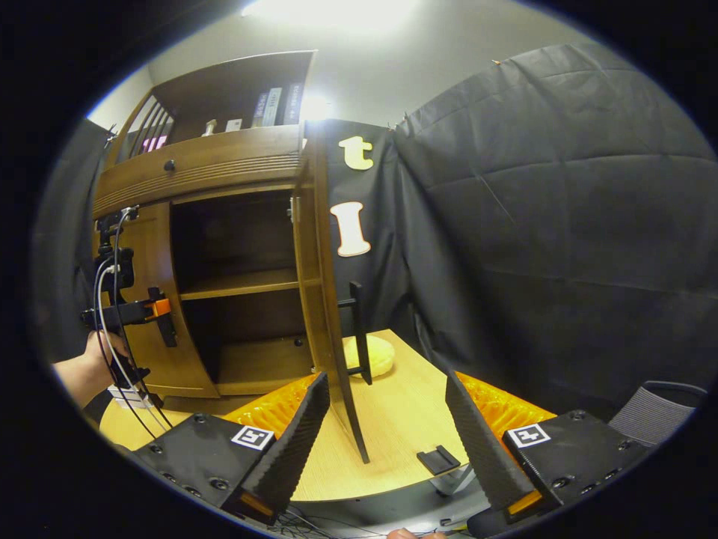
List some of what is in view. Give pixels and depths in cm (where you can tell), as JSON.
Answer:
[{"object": "top shelf", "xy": [218, 98]}, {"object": "worktop", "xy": [392, 442], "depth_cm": 38.0}]

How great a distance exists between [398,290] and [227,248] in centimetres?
85.6

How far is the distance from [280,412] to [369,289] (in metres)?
1.160

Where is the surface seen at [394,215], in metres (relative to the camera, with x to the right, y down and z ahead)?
(0.189, -0.337, 1.274)

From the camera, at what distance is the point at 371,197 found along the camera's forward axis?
124.1cm

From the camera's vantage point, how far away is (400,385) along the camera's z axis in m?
0.610

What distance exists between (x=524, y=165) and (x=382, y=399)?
85.8 centimetres

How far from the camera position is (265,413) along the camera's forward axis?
0.088 m

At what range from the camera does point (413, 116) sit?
1.042 meters

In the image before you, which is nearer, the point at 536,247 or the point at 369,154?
the point at 536,247

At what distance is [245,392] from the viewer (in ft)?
1.519

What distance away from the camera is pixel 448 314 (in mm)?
1000

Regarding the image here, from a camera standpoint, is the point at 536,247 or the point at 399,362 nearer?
the point at 536,247

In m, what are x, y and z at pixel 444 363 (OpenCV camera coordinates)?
(0.406, 0.520, 1.036)

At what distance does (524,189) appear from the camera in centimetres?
54.8

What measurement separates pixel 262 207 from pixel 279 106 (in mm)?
378

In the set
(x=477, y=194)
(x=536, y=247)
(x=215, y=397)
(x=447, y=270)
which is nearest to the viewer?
(x=215, y=397)

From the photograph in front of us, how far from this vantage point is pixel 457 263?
3.085ft
